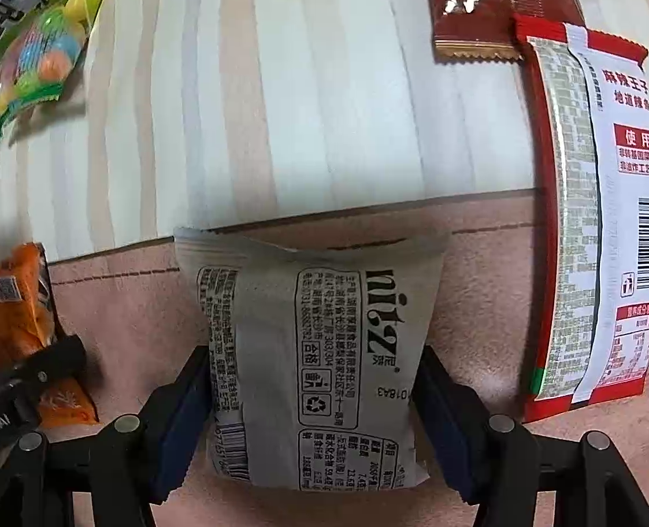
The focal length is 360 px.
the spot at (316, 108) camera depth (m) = 0.092
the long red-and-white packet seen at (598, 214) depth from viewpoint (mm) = 78
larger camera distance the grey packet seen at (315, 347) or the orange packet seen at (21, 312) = orange packet
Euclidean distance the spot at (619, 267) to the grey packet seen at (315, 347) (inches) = 3.6
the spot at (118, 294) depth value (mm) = 109
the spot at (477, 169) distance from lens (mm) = 84
